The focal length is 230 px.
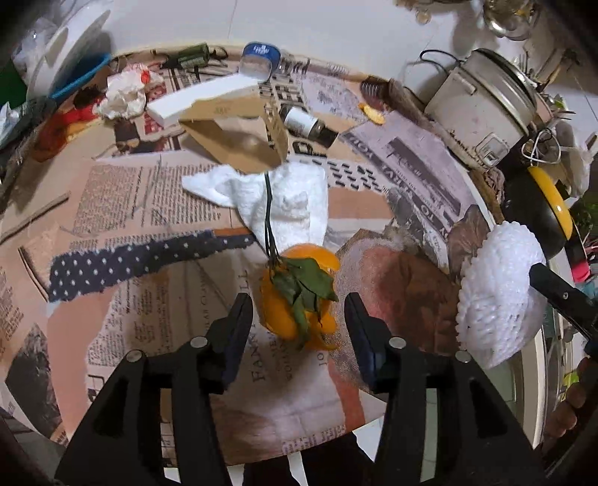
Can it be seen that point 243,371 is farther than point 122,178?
No

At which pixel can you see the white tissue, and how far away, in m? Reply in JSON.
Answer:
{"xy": [288, 198], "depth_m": 0.168}

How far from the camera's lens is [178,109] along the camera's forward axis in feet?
0.675

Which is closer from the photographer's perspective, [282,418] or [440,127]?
[282,418]

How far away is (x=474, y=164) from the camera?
15.92 inches

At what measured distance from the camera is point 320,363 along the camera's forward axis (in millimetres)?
152

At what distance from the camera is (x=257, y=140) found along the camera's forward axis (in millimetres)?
227

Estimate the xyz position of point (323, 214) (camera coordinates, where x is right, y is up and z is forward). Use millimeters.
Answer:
(19, 22, 185)

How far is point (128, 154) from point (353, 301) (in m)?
0.245

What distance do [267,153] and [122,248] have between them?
16.2 centimetres

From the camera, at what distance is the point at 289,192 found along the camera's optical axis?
16.9 centimetres

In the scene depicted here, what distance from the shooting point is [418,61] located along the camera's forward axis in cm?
37.8

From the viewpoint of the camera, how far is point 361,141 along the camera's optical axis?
30.3cm

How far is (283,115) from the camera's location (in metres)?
0.249

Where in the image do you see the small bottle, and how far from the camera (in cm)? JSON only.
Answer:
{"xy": [310, 125], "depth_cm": 24.5}

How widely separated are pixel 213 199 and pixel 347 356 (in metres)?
0.165

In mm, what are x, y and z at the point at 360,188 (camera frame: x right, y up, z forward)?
(69, 59, 250)

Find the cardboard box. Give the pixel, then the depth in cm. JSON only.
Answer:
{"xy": [239, 138], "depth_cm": 21.7}

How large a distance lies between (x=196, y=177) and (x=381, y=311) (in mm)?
198

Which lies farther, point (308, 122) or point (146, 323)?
point (308, 122)

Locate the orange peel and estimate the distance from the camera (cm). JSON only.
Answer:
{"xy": [278, 315], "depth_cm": 12.9}
